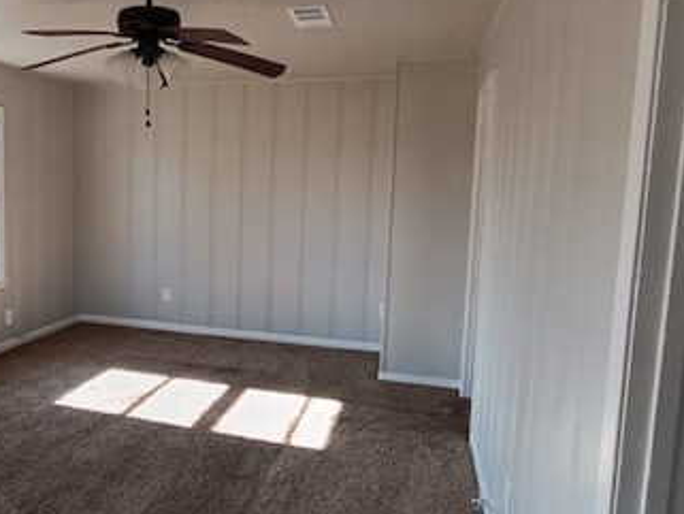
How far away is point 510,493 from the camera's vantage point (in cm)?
249

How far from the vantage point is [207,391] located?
4446 mm

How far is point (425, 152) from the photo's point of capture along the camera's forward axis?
15.8ft

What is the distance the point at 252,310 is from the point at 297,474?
2.84m

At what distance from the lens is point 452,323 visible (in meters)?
4.93

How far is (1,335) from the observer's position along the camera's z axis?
16.4 feet

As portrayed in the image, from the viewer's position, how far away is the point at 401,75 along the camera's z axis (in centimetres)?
477

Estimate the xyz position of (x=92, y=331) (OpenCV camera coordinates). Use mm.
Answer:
(-2282, 688, 5814)

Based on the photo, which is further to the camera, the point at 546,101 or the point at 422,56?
the point at 422,56

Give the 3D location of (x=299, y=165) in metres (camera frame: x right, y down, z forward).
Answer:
(-0.38, -0.78, 5.75)

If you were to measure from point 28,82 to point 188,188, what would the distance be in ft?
5.38

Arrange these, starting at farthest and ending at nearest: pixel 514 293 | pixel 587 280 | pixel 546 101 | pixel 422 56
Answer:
pixel 422 56 > pixel 514 293 > pixel 546 101 > pixel 587 280

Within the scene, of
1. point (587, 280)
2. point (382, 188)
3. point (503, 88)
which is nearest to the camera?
point (587, 280)

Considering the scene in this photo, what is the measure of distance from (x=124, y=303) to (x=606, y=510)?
571cm

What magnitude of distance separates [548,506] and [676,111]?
1.17m

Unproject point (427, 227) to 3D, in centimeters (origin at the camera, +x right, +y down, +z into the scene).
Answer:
(57, -21, 487)

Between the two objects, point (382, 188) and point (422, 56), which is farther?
point (382, 188)

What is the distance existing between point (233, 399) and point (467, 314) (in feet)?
5.46

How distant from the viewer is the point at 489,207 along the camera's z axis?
145 inches

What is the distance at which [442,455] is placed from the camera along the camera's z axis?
3700 mm

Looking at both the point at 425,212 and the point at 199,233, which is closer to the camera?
the point at 425,212

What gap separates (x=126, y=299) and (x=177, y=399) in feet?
7.34

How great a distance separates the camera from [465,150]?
4755 millimetres
